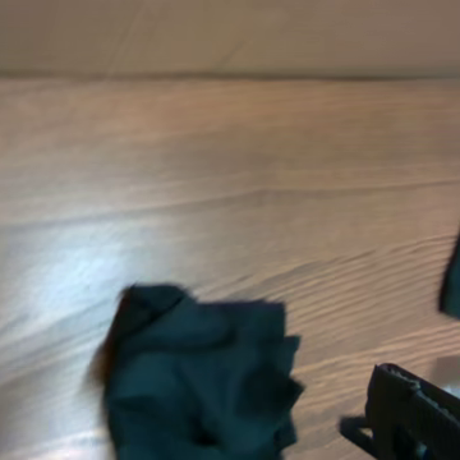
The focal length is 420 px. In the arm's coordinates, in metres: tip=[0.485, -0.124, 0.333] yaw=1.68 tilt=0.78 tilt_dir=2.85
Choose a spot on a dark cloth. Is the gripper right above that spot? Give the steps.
Dark cloth: pixel (203, 391)
Spot straight below the gripper: (46, 344)
Offset right in the picture ≈ 0.156 m
Offset up in the picture ≈ -0.045 m
Picture right, in the arm's axes = (cos(yaw), sin(yaw)) = (cos(1.68), sin(1.68)) = (-0.109, 0.994)
Picture up, in the arm's axes = (-sin(yaw), cos(yaw)) = (-0.994, -0.109)
Move = offset right × picture right + offset up × picture up = 0.156 × (-0.109, 0.994) + (-0.045) × (-0.994, -0.109) = (0.028, 0.160) m
New position = tip + move = (0.485, -0.124) + (0.028, 0.160) = (0.513, 0.036) m
Distance to move = √(0.028² + 0.160²) = 0.162 m
Lined up (within 0.02 m)? 0.162 ≥ 0.02, so no
